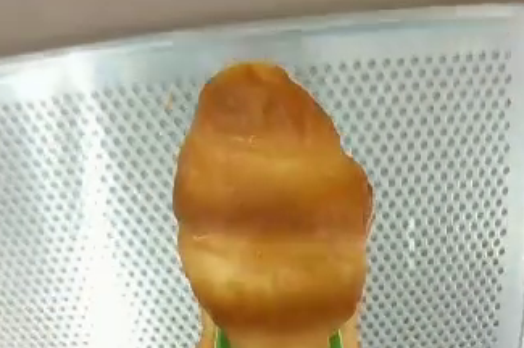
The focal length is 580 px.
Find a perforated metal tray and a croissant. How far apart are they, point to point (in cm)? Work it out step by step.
Perforated metal tray: at (34, 160), depth: about 32.4 cm
Croissant: at (270, 202), depth: about 11.3 cm
Gap across the image: about 14.3 cm
Depth gap = 32.4 - 11.3 = 21.1 cm
Total distance = sqrt(gap across the image^2 + depth gap^2) = sqrt(14.3^2 + 21.1^2) = 25.5 cm
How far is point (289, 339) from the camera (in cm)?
11.3
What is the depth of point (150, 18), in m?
0.30
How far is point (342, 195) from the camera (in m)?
0.12
